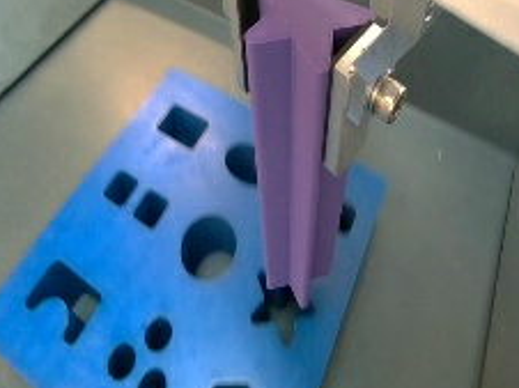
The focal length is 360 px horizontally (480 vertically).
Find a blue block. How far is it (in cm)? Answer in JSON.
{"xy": [129, 313], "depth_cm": 25.4}
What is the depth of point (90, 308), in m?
0.305
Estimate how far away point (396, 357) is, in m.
0.289
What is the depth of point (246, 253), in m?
0.274
